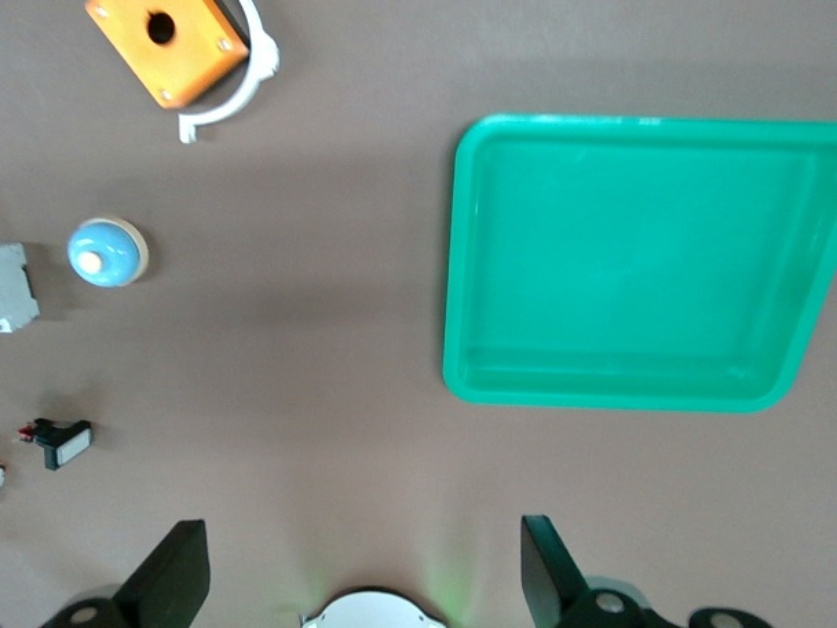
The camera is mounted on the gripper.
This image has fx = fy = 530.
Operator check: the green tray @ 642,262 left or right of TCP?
I'd say right.
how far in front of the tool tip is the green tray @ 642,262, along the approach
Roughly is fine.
It's 33 centimeters.
